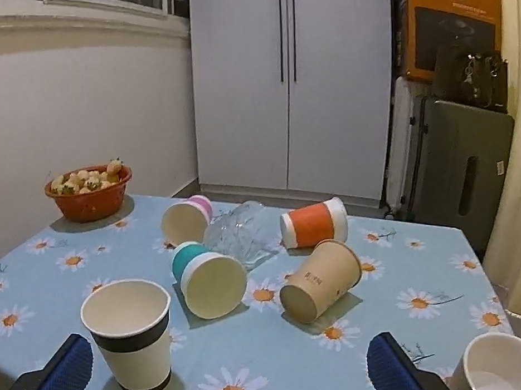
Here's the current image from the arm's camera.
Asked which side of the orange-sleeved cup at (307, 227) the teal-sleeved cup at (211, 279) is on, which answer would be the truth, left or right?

left

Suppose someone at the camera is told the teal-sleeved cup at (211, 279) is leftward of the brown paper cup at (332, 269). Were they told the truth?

yes

